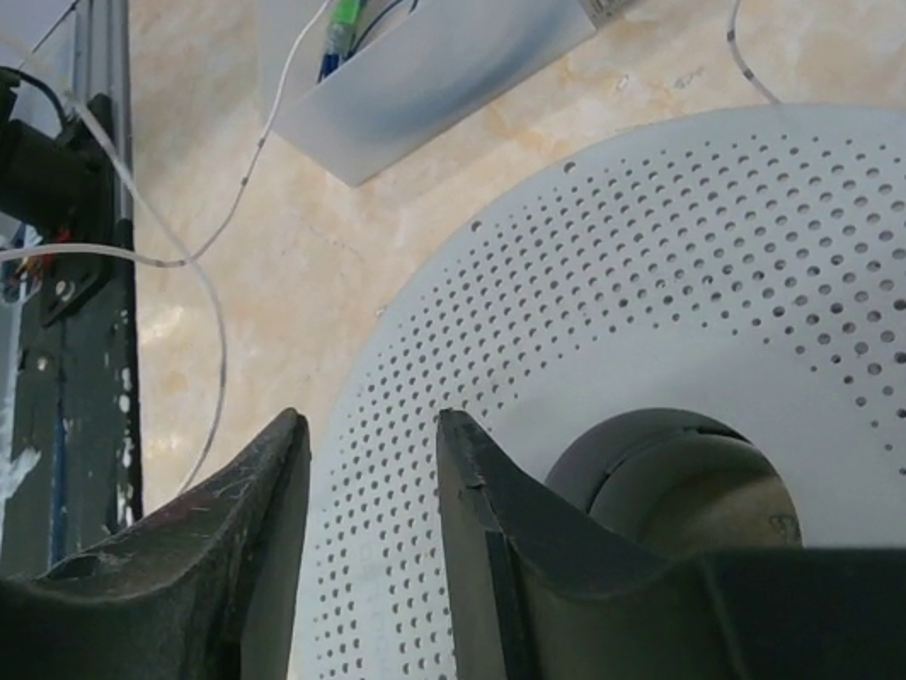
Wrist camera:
Operator: Does the white perforated spool at [802, 271] lie on the left-hand or right-hand side of the gripper?
a) right b) left
Robot: a
Operator: Robot, how far forward along the tool axis is the white perforated spool at [802, 271] from your fingertips?
Robot: 2.2 centimetres
